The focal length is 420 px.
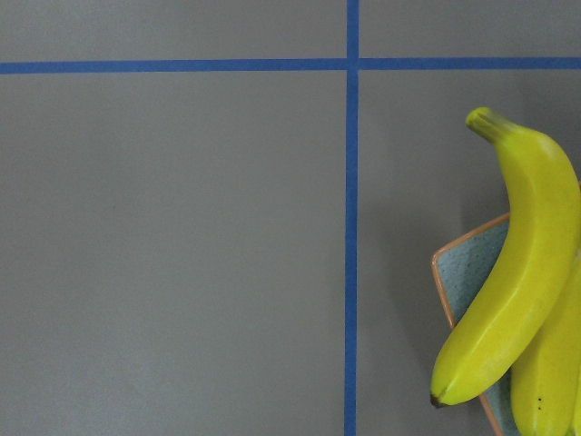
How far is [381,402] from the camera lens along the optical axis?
36.7cm

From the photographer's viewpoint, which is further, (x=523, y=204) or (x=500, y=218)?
(x=500, y=218)

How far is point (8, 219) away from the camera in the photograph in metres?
0.377

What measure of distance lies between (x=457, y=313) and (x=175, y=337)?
9.27 inches

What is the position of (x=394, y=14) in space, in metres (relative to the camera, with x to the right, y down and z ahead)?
(0.089, -0.175, 0.359)

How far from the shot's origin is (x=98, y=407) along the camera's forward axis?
0.379 m

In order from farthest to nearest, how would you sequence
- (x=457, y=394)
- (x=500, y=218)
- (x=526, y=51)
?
1. (x=526, y=51)
2. (x=500, y=218)
3. (x=457, y=394)

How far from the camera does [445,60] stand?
0.358m

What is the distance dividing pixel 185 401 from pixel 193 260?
0.414 ft

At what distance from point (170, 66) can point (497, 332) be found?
328 mm

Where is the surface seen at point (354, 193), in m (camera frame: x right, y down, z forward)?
(0.055, -0.022, 0.363)

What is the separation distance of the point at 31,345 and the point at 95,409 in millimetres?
82

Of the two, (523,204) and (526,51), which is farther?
(526,51)

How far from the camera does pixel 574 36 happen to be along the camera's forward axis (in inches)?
13.90

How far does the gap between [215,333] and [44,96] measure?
25.9 cm

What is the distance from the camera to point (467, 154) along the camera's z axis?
1.178 ft

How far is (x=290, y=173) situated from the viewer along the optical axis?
0.366 metres

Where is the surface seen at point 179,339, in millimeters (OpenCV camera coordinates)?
(-99, 106, 374)

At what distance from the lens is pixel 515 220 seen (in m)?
0.281

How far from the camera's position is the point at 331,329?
368 millimetres

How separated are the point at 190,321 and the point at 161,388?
0.218ft

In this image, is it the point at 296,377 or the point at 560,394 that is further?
the point at 296,377

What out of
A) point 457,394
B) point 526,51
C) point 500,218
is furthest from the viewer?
point 526,51
